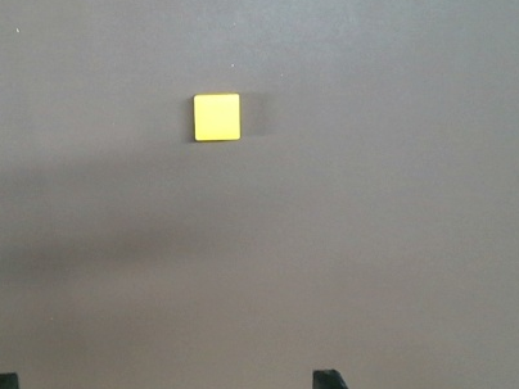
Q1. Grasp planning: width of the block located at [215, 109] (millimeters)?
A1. Approximately 50mm.

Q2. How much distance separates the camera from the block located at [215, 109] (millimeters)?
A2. Approximately 547mm.

